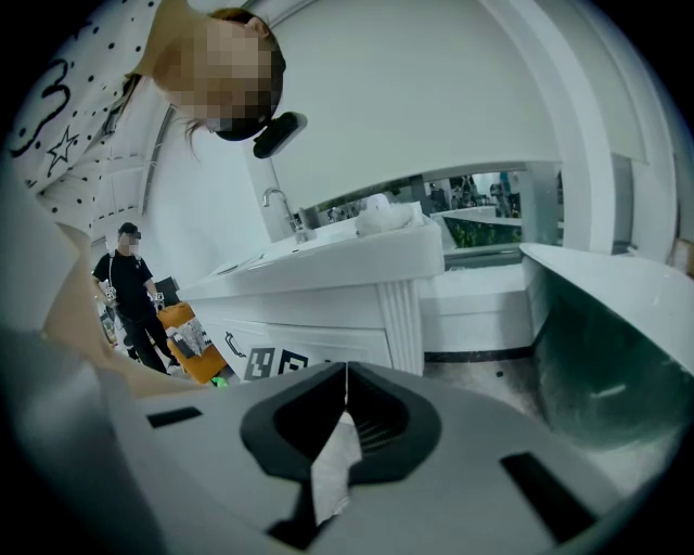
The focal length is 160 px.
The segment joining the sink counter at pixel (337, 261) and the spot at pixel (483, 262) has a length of 101 centimetres.
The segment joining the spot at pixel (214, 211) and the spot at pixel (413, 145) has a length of 140 centimetres.
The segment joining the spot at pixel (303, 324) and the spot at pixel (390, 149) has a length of 82 centimetres.
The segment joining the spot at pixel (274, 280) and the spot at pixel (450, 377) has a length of 93 centimetres.
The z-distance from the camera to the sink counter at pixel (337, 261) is 17 centimetres.
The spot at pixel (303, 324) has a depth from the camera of 29 centimetres.
